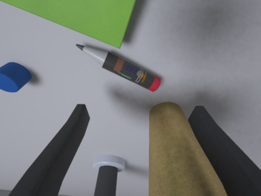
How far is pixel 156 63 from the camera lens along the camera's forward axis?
13.1 cm

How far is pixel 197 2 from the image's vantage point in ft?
0.31

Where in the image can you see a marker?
(122, 68)

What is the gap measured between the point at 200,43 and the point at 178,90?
0.06m

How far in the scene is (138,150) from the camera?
0.29 m

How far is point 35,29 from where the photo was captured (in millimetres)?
110

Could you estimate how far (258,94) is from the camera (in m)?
0.16

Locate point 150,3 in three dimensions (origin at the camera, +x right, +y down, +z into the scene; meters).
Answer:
(0.016, -0.077, 0.095)

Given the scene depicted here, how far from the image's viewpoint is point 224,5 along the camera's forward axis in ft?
0.31

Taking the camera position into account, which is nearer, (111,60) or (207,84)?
(111,60)

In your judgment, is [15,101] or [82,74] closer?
[82,74]

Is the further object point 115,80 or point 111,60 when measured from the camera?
point 115,80

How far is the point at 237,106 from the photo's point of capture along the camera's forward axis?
0.17 m

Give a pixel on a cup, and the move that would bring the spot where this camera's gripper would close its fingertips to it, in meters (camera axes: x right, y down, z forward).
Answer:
(177, 156), offset (0.035, 0.040, -0.008)

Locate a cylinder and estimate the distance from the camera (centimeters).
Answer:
(13, 77), 12.4 centimeters

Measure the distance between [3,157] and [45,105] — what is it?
1.113ft

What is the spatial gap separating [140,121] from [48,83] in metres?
0.15

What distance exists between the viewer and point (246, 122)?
201 mm

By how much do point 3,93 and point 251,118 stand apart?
1.261 feet

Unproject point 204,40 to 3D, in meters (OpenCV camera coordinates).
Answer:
(0.072, -0.056, 0.113)
